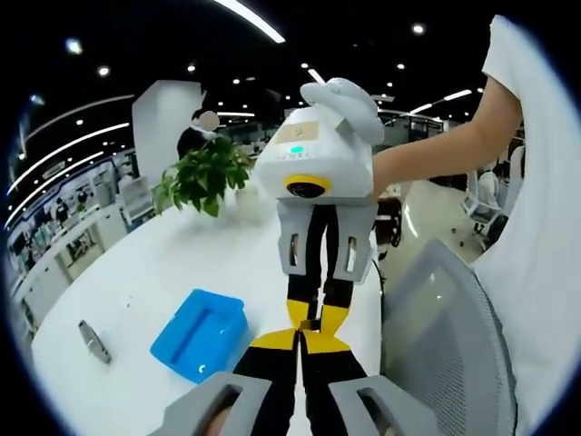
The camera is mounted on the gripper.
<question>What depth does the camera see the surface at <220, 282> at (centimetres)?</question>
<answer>42.5 centimetres</answer>
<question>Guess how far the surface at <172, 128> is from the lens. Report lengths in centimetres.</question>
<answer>232.1 centimetres</answer>
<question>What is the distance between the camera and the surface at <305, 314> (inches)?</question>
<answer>5.9 inches</answer>
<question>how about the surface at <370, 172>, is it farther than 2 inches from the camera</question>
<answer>Yes</answer>
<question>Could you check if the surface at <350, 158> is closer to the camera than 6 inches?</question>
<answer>Yes</answer>
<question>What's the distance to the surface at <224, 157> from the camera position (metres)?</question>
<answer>0.566 metres</answer>
